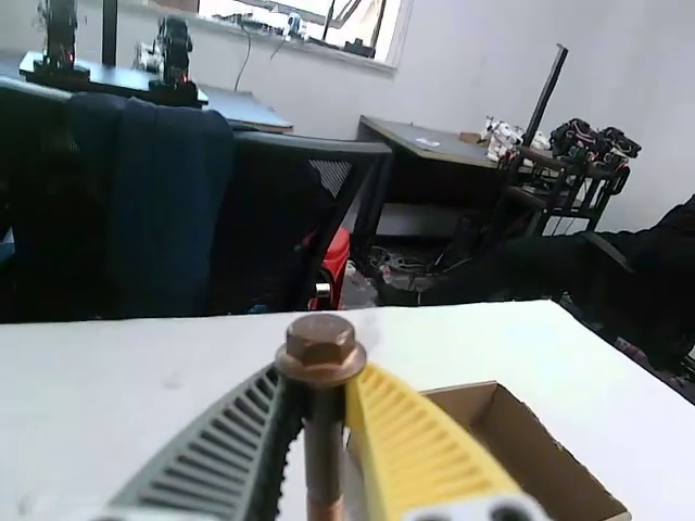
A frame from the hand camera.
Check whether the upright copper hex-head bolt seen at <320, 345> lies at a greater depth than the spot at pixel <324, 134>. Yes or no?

no

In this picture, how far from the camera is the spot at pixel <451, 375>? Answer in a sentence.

The distance between the lens and the spot at pixel <451, 375> is 0.56 metres.

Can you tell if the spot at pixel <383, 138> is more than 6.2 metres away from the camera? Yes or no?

no

